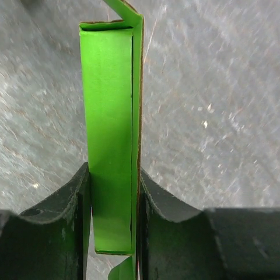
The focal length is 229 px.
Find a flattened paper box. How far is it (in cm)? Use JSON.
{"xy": [111, 116], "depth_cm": 10.8}
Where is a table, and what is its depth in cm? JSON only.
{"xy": [0, 87], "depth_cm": 21.6}
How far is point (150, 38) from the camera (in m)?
0.28
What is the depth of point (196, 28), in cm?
31.1
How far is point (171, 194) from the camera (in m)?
0.09
